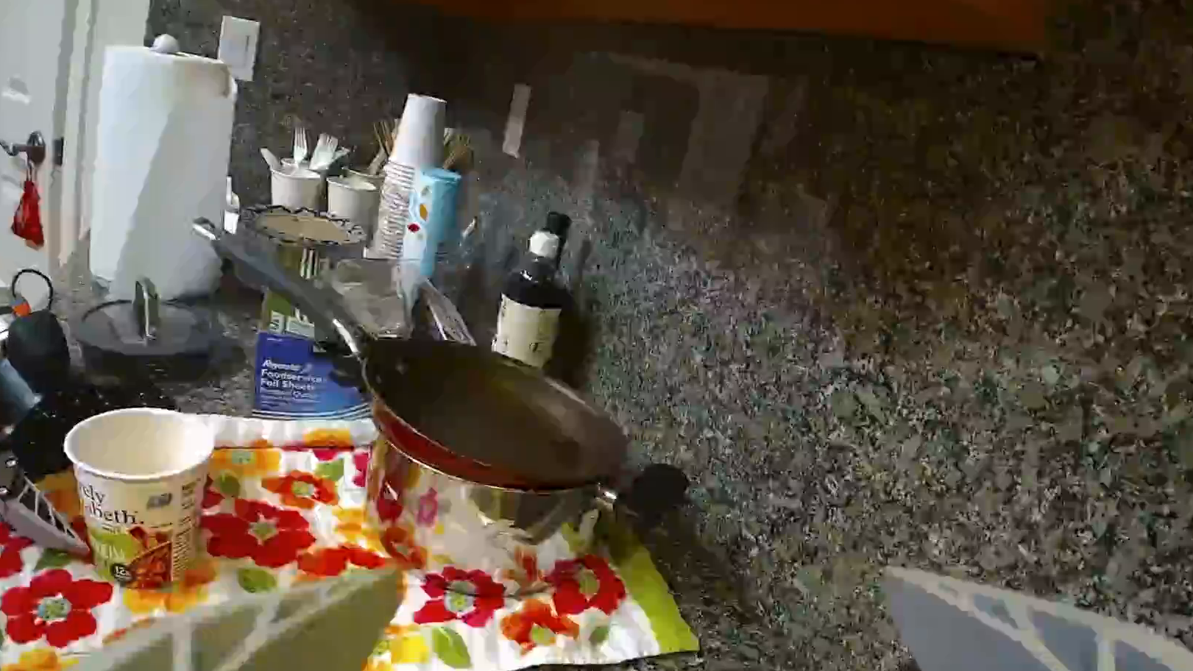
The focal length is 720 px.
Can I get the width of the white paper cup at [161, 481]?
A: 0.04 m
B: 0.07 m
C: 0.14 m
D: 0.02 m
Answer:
B
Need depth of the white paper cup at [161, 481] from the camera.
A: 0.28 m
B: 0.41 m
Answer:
B
